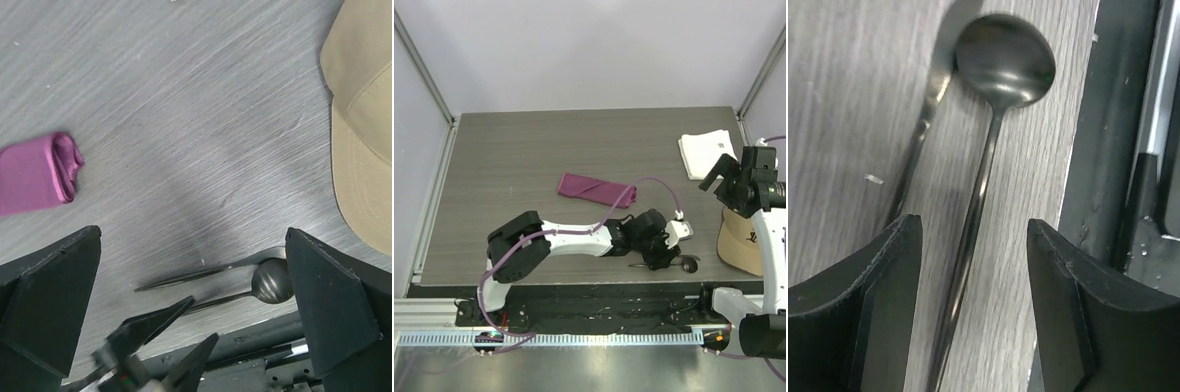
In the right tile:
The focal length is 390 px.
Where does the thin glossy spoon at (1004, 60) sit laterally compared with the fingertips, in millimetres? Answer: Right: 15 mm
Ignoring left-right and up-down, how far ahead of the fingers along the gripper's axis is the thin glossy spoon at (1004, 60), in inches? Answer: 3.2 in
